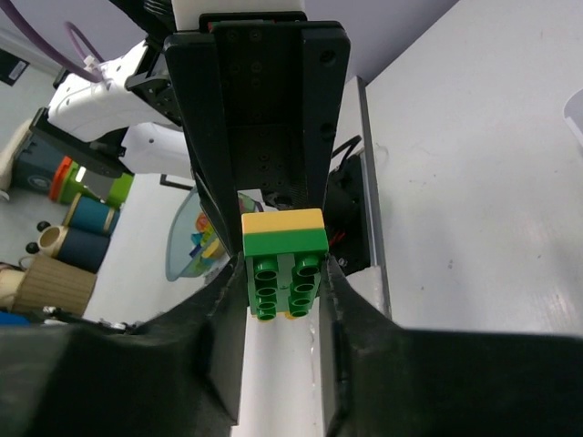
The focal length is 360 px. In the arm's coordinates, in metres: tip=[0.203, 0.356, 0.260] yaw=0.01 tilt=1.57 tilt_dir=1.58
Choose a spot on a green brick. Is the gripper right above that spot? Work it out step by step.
Green brick: pixel (283, 272)
Going straight down, the gripper lands at: (286, 261)
Offset right in the picture ≈ 0.000 m
Offset up in the picture ≈ -0.006 m
Picture right, in the arm's axes = (cos(yaw), sin(yaw)) = (cos(0.01), sin(0.01)) = (1.000, 0.010)
Picture up, in the arm's axes = (-sin(yaw), cos(yaw)) = (-0.010, 1.000)
Move = offset right × picture right + offset up × picture up = 0.000 × (1.000, 0.010) + (-0.006) × (-0.010, 1.000) = (0.000, -0.006) m
Target = tip + move = (0.203, 0.356) + (0.000, -0.006) = (0.203, 0.350) m
Length of the move = √(0.000² + (-0.006)²) = 0.006 m
Lined up (within 0.02 m)? 0.006 < 0.02, so yes
